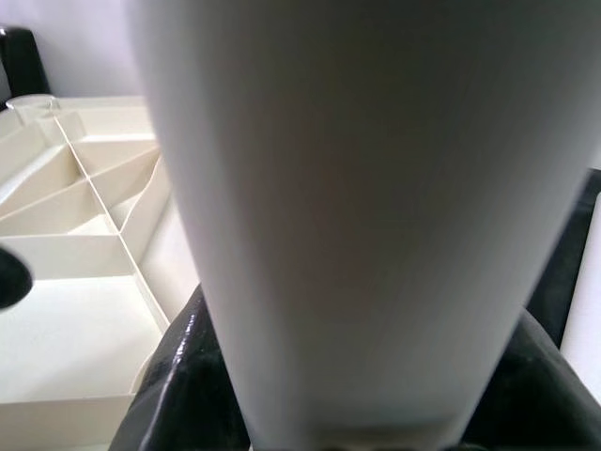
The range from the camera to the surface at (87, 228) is 30.5 cm.
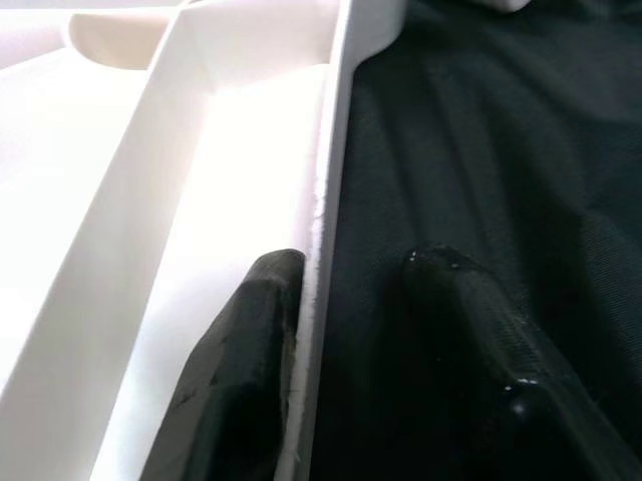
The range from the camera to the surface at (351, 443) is 8.5 cm.
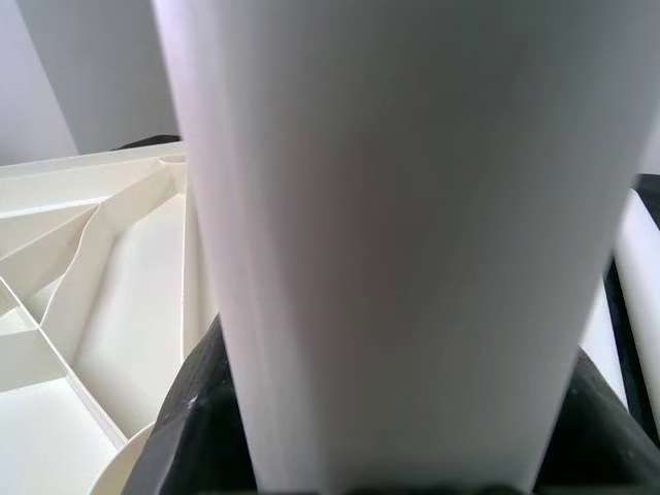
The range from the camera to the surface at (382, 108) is 4.0 cm.
